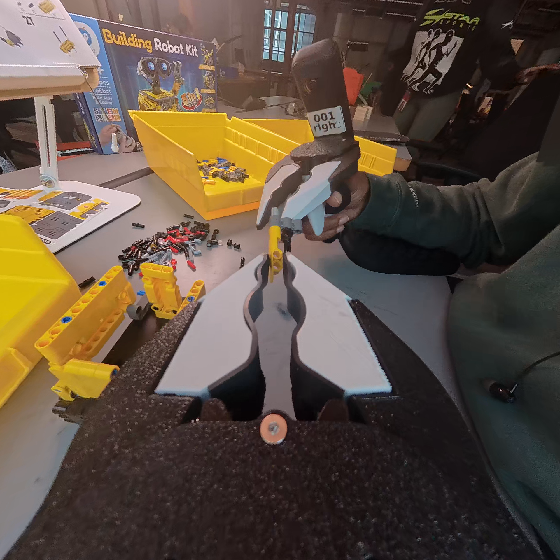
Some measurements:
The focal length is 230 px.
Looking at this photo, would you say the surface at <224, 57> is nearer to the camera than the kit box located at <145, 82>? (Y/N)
N
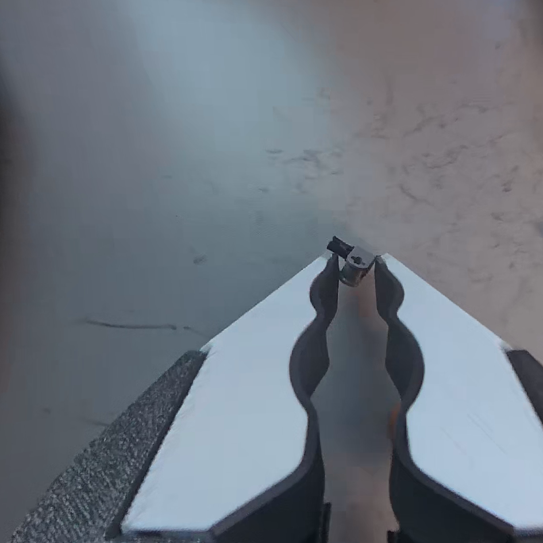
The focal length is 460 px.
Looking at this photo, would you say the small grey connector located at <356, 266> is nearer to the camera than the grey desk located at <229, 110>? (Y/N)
Y
